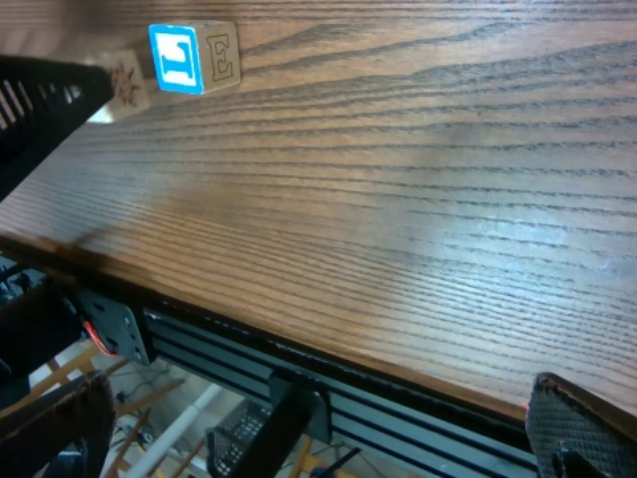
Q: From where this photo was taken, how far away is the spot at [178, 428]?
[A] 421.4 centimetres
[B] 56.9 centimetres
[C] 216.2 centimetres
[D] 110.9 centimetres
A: C
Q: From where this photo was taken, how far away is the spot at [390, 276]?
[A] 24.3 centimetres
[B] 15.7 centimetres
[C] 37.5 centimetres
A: A
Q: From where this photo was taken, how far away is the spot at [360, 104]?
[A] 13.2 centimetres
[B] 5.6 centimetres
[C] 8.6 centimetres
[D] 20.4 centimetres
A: D
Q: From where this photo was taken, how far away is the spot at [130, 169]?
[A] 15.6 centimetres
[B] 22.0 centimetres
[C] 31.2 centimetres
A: C
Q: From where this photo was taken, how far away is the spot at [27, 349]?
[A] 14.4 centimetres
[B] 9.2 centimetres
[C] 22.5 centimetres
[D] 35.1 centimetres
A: D
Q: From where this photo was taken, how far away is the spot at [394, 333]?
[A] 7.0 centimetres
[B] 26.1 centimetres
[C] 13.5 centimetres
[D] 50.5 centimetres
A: B
